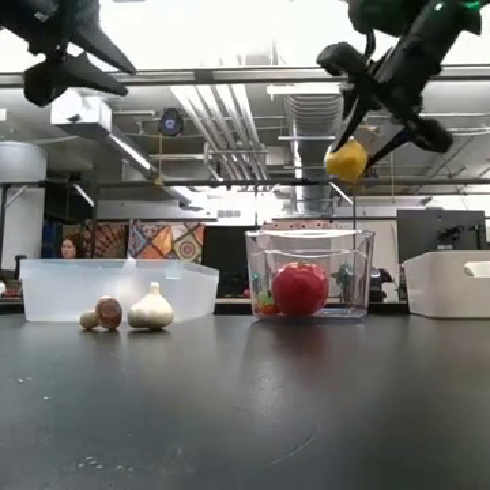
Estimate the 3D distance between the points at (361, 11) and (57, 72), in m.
0.36
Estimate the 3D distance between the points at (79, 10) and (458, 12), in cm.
40.9
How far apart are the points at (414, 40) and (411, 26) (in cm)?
2.0
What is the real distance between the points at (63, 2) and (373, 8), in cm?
33.7
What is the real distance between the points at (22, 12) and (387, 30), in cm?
40.3
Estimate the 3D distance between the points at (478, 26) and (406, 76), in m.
0.10
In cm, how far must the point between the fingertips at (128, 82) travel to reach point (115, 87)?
1.8
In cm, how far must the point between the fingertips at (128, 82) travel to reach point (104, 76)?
3.1
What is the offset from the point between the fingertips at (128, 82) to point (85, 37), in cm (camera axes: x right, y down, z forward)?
-2.6, -2.8, -5.4
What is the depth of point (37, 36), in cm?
47.7
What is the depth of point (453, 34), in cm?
50.2
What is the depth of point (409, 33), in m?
0.51
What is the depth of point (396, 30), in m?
0.55
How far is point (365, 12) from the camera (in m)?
0.54
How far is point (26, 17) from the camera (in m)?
0.47
